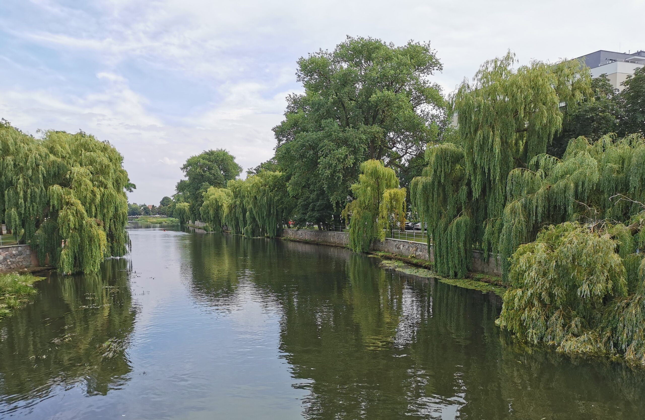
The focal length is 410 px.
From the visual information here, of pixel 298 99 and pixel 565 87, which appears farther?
pixel 298 99

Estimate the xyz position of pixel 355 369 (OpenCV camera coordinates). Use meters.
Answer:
(0.80, 3.90, 9.91)

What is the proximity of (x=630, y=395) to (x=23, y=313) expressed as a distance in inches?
731

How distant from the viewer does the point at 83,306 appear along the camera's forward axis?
15922mm

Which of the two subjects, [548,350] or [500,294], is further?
[500,294]

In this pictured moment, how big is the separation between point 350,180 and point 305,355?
24929 mm

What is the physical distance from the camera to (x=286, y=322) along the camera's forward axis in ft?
46.0

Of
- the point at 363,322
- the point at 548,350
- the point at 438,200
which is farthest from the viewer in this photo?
the point at 438,200

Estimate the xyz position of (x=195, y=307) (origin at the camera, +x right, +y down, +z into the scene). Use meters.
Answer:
(-4.99, 3.86, 16.02)

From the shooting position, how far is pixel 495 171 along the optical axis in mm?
16750

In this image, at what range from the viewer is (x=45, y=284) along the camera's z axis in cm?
1998

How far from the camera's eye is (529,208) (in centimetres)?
1408

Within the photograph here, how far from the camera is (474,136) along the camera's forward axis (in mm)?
17500

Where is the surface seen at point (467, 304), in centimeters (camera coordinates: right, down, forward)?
(566, 371, 1591)

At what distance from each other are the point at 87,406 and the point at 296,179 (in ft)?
101

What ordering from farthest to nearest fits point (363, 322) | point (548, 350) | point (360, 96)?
point (360, 96)
point (363, 322)
point (548, 350)

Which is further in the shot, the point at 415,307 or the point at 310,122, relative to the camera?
the point at 310,122

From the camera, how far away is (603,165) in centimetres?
1252

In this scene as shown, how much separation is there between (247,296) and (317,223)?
2761 cm

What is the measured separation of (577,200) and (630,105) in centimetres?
1094

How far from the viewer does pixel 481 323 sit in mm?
13633

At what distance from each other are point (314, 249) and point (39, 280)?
2240cm

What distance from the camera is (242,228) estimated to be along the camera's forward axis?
2256 inches
